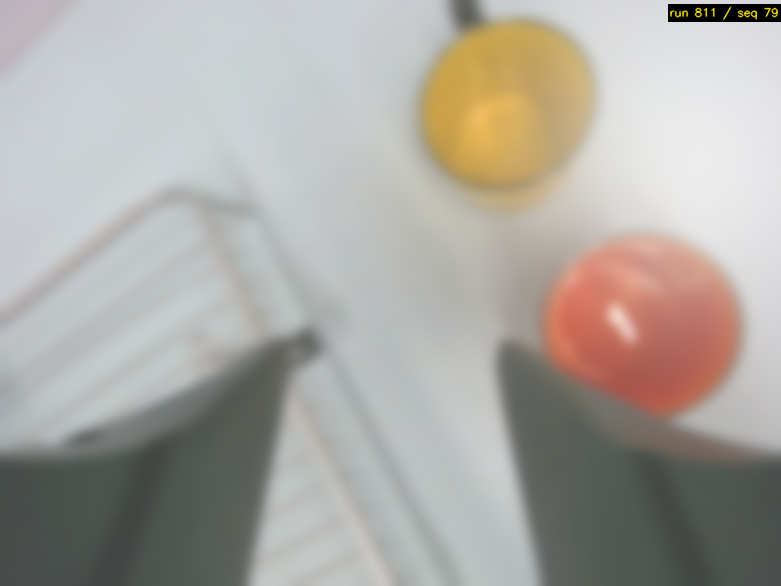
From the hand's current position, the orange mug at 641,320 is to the right.
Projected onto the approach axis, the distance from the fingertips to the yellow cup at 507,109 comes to 21.4cm.
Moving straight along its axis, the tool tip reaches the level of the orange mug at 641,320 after 8.7cm.
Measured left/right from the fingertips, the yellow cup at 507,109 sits 7.5cm to the right.
